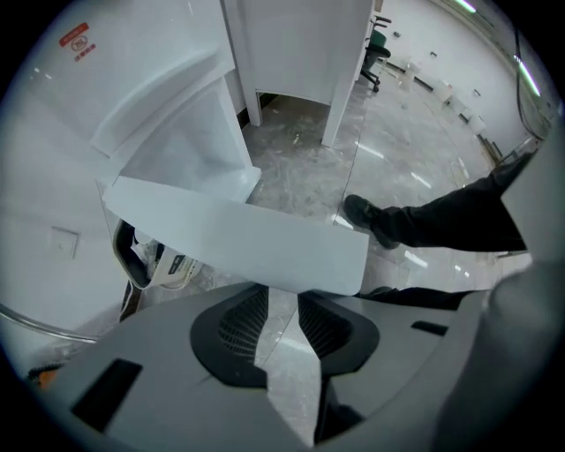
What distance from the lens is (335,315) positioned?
58 millimetres

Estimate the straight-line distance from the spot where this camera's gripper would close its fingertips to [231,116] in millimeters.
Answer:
390

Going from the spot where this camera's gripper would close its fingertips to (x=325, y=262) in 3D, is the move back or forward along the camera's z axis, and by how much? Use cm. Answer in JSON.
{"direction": "back", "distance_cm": 2.7}

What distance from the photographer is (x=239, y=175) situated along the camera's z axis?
45.4cm

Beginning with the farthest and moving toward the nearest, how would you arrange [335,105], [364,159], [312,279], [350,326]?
[364,159] > [335,105] > [312,279] > [350,326]

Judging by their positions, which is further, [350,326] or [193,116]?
[193,116]

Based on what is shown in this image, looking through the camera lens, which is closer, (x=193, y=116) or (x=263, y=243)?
(x=263, y=243)

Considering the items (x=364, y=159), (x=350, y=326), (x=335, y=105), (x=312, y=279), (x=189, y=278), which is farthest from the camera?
(x=364, y=159)

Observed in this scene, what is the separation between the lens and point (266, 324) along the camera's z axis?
15.10 inches

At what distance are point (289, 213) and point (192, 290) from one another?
18.43 inches

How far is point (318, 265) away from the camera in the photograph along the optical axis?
0.271 feet

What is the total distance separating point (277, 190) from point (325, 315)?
1.614 feet

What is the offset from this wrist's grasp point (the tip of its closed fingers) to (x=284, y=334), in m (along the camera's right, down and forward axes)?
(-0.004, 0.327, 0.263)

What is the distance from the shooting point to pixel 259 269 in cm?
8.4

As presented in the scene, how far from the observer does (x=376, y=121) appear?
679mm

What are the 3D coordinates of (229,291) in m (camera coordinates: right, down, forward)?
(-0.035, 0.046, 0.078)

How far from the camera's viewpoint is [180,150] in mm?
333

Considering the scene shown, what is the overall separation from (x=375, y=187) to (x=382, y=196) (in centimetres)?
5.1

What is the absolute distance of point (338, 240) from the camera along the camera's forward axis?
0.086m

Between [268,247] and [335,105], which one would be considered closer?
[268,247]

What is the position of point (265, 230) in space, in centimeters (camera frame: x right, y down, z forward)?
(-1.2, 0.6, 8.9)

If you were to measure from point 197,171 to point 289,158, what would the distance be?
1.268 ft

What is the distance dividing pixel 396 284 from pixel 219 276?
67.9cm

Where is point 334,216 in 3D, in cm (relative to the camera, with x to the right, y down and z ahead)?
(19.2, -2.1, 48.6)

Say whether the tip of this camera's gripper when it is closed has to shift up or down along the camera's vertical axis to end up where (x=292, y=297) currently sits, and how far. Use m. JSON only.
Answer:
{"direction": "down", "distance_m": 0.197}

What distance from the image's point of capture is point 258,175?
0.494 m

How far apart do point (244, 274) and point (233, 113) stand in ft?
1.251
